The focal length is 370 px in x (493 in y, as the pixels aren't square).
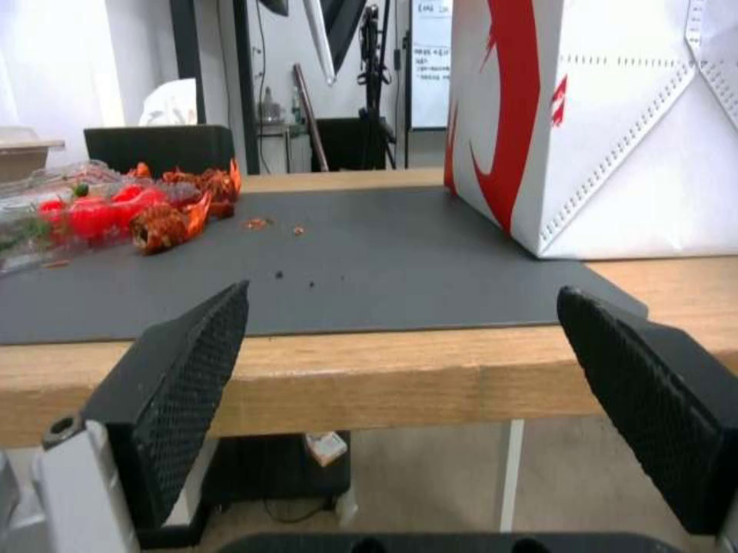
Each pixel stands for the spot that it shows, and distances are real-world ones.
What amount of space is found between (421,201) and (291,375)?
1.105ft

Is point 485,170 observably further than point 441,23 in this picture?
No

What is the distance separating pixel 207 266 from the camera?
0.274 meters

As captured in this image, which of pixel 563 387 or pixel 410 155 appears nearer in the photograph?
pixel 563 387

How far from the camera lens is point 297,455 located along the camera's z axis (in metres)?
1.172

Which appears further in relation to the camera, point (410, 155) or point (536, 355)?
point (410, 155)

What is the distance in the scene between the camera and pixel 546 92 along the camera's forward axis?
240mm

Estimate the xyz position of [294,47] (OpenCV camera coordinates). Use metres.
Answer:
(-0.534, -1.213, 2.593)

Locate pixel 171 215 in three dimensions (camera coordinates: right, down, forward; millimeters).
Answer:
(-168, -40, 315)

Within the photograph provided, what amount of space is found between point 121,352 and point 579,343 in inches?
7.54

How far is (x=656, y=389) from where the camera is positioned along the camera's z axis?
82 millimetres

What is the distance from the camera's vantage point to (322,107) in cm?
270.1

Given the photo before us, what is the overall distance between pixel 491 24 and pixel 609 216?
146 millimetres

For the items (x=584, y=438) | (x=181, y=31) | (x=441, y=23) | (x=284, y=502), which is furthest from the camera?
(x=441, y=23)

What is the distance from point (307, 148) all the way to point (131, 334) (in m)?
2.480

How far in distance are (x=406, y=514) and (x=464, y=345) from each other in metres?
1.040

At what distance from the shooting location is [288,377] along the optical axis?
0.156 meters

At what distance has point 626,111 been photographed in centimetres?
23.9

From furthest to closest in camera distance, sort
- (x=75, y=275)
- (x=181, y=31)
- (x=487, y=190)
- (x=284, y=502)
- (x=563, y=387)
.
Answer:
(x=284, y=502) → (x=181, y=31) → (x=487, y=190) → (x=75, y=275) → (x=563, y=387)

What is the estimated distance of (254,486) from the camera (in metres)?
1.081

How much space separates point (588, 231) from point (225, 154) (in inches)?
25.60

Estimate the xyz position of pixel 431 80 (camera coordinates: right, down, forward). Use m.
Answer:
(0.401, -0.984, 2.459)

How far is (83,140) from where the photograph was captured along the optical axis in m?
0.720
